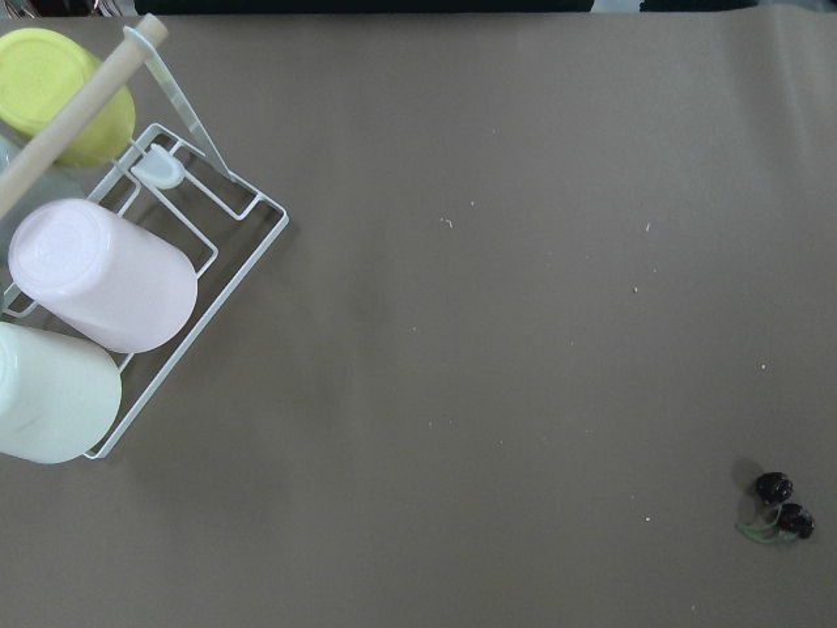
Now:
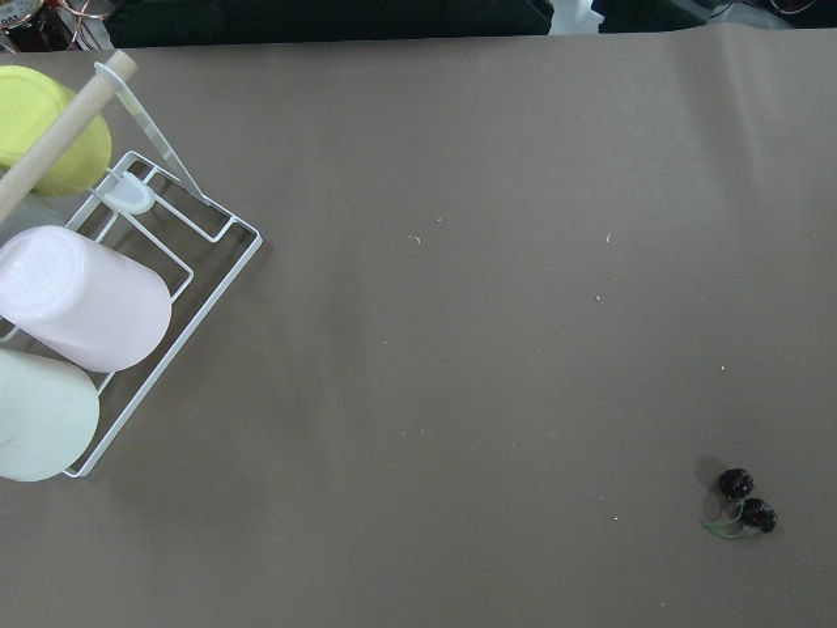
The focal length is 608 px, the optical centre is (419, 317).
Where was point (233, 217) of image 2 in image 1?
[259, 195]
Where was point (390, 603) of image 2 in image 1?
[412, 598]
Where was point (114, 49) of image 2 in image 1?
[139, 15]
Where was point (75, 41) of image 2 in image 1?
[97, 7]
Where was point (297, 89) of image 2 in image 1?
[328, 63]
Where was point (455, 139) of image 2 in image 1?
[491, 119]
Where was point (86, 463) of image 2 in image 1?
[105, 445]
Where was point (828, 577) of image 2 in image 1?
out of view
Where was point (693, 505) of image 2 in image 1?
[728, 508]
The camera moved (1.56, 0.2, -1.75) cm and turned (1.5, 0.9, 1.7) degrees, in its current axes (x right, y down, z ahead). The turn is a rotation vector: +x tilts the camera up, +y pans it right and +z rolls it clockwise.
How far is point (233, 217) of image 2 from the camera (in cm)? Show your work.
In image 1: (259, 195)
Lens distortion: small
Without the rotation = (259, 195) rotated by (-1.5, -0.9, -1.7) degrees = (246, 216)
Disparity in x = 246 − 233 = 13 px
Pixels from centre = 246 − 419 = -173 px
Depth = (focal length × move right − pixels from centre × move ahead) / disparity = (608 × 1.56 − (-173) × (-1.75)) / 13 = (948.48 − 302.75) / 13 = 645.73 / 13 = 49.7 cm
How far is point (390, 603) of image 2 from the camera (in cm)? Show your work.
In image 1: (412, 598)
Lens distortion: small
Without the rotation = (412, 598) rotated by (-1.5, -0.9, -1.7) degrees = (411, 618)
Disparity in x = 411 − 390 = 21 px
Pixels from centre = 411 − 419 = -8 px
Depth = (focal length × move right − pixels from centre × move ahead) / disparity = (608 × 1.56 − (-8) × (-1.75)) / 21 = (948.48 − 14) / 21 = 934.48 / 21 = 44.5 cm
